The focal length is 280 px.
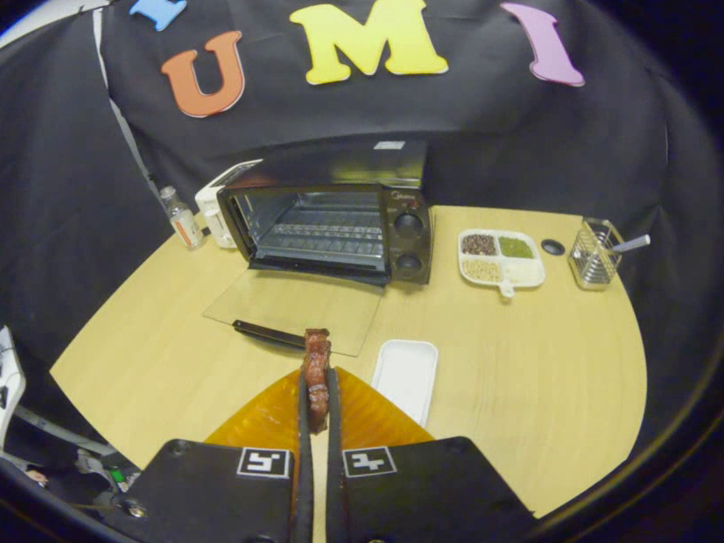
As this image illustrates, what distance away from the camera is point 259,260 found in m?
0.52

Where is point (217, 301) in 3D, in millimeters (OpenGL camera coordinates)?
(-269, -69, -481)

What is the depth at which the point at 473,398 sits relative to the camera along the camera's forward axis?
11.61 inches

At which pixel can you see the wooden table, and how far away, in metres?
[524,379], 0.298 metres

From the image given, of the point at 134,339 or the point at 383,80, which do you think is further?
the point at 383,80

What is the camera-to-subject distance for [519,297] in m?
0.41

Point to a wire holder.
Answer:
(594, 253)

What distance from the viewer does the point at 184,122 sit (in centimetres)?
64.8

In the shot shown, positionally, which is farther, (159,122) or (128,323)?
(159,122)

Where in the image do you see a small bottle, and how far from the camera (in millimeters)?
(182, 218), 582 millimeters

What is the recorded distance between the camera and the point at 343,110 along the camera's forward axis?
600mm

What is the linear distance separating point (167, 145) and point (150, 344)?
78.2 cm

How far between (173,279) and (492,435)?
0.69 m

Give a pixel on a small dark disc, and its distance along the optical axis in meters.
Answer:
(552, 247), 0.483 meters

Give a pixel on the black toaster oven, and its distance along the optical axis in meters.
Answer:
(334, 225), 0.546 meters

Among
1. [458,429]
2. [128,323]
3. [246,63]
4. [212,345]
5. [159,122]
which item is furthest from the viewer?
[159,122]

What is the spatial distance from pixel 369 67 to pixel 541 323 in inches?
27.71

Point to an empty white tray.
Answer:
(406, 376)

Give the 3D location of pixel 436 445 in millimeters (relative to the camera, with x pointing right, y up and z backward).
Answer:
(25, -60, -68)

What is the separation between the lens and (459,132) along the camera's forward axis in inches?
22.96

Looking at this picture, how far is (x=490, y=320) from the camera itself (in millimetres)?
385

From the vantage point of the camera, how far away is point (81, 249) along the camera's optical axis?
0.58 meters

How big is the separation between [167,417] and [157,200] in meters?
0.96
